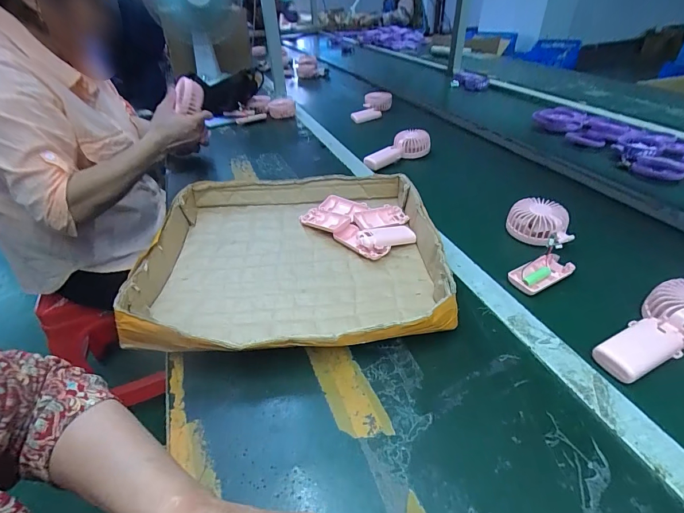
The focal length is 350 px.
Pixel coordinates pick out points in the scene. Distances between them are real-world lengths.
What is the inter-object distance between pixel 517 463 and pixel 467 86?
1.599m

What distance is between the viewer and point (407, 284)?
1.641 ft

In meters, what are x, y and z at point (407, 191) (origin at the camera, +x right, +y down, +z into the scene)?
(0.116, -0.116, 0.631)

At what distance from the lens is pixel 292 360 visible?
1.360 ft

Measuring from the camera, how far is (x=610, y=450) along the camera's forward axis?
32.5 cm

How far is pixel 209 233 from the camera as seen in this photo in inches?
25.10

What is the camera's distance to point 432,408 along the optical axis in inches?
14.19

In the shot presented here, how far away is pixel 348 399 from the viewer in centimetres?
37.4

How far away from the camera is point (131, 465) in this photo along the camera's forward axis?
23.2 centimetres

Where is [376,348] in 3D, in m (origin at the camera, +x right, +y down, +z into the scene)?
(0.041, 0.109, 0.423)

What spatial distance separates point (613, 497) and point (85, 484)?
409 mm

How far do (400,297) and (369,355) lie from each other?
0.098 meters

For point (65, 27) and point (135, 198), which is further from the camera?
point (135, 198)

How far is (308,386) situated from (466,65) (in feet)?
6.362

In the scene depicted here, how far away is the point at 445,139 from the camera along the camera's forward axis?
96.4cm

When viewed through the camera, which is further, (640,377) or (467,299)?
(467,299)

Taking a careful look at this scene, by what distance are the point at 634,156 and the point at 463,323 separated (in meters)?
0.719

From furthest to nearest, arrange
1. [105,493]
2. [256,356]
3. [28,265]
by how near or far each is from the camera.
[28,265] > [256,356] > [105,493]

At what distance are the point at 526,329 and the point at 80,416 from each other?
0.455 m

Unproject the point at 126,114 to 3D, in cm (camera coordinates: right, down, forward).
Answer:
(-55.7, -36.7, 91.7)

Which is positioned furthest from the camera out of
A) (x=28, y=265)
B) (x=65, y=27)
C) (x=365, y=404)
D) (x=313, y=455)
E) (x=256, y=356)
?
(x=28, y=265)

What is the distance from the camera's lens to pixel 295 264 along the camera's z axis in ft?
1.809
